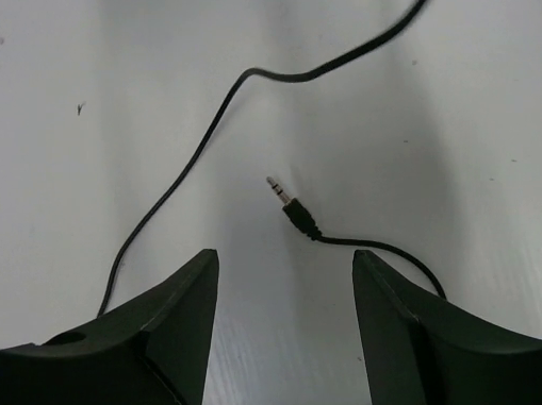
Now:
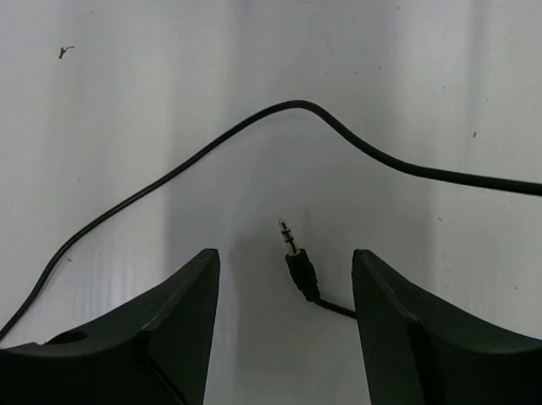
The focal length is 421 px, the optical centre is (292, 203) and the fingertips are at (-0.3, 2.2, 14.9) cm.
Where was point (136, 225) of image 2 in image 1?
[170, 221]
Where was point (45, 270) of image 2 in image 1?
[110, 277]
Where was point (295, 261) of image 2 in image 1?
[289, 209]
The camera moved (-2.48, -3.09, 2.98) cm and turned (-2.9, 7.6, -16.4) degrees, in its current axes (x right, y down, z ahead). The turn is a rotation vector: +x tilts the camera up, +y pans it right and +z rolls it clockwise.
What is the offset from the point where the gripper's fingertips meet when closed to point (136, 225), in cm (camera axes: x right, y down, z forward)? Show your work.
Match in image 1: (170, 221)
Lens distortion: small
Without the rotation = (170, 221) rotated by (2.9, -7.6, 16.4) degrees = (110, 155)
Parallax in y = 155 - 225 = -70 px
Pixels from centre = 155 - 203 = -48 px
Depth = (focal length * move down - pixels from centre * move ahead) / parallax = (421 * (-3.09) - (-48) * 2.98) / (-70) = (-1300.89 - (-143.04)) / (-70) = -1157.85 / (-70) = 16.5 cm
Right of the camera = (x - centre x) * depth / focal length = (136 - 292) * 16.5 / 421 = -6.1 cm
Down from the camera = (y - centre y) * depth / focal length = (225 - 203) * 16.5 / 421 = 0.9 cm
From the fingertips = (right, down, depth) - fingertips = (-6.1, 0.9, 16.5) - (-0.3, 2.2, 14.9) = (-5.8, -1.3, 1.6) cm
Between the fingers? no
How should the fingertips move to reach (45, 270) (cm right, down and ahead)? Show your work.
Match in image 1: (110, 277)
Lens distortion: small
Without the rotation = (110, 277) rotated by (2.9, -7.6, 16.4) degrees = (29, 194)
Parallax in y = 194 - 270 = -76 px
Pixels from centre = 194 - 203 = -9 px
Depth = (focal length * move down - pixels from centre * move ahead) / parallax = (421 * (-3.09) - (-9) * 2.98) / (-76) = (-1300.89 - (-26.82)) / (-76) = -1274.07 / (-76) = 16.8 cm
Right of the camera = (x - centre x) * depth / focal length = (45 - 292) * 16.8 / 421 = -9.9 cm
Down from the camera = (y - centre y) * depth / focal length = (270 - 203) * 16.8 / 421 = 2.7 cm
From the fingertips = (right, down, depth) - fingertips = (-9.9, 2.7, 16.8) - (-0.3, 2.2, 14.9) = (-9.6, 0.5, 1.9) cm
Between the fingers? no
